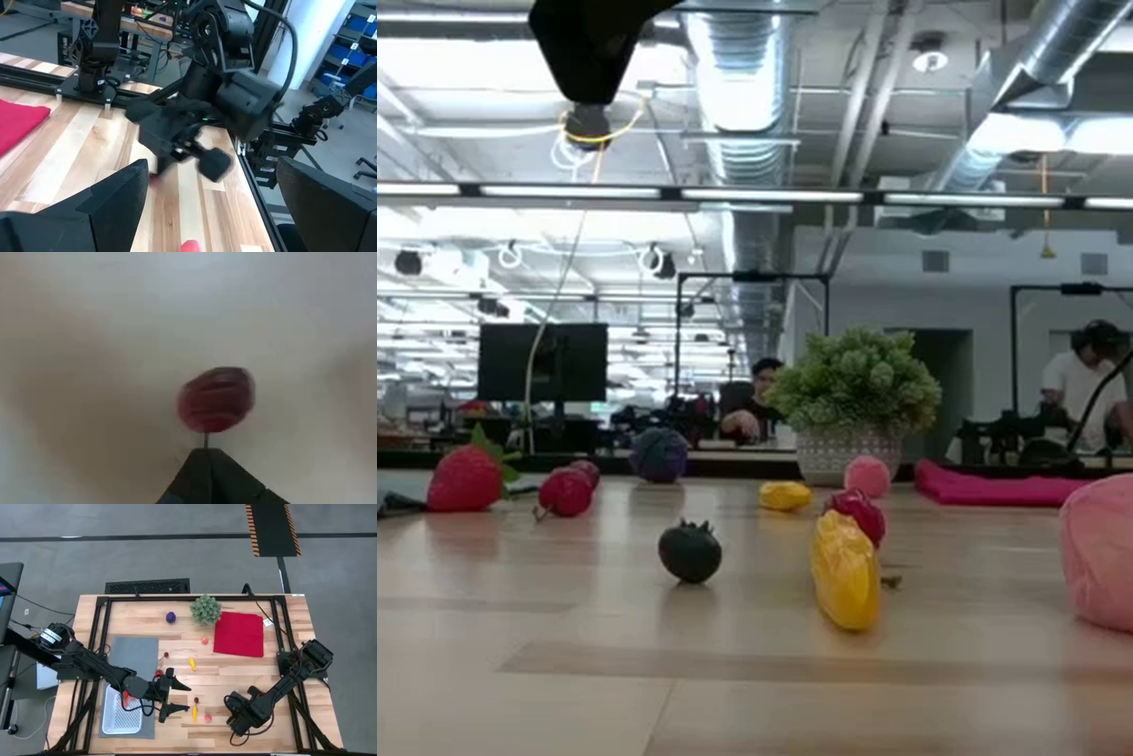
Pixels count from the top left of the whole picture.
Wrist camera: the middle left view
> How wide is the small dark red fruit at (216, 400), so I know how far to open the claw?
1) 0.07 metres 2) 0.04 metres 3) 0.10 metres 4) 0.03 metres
4
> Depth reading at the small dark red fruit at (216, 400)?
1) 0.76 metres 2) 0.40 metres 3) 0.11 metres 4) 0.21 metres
3
